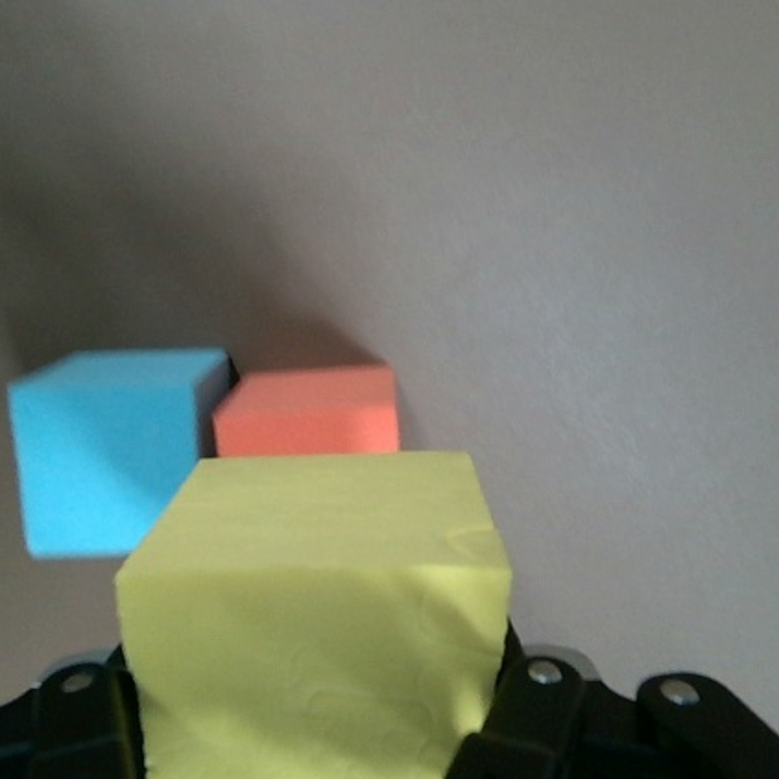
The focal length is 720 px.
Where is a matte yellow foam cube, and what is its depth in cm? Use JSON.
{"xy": [312, 602], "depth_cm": 11.6}
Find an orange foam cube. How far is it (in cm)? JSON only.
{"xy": [338, 408], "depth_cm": 23.2}
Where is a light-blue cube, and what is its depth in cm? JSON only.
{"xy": [111, 427], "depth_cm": 23.0}
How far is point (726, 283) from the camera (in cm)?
28.5
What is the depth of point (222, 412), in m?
0.234
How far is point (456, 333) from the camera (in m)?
0.287
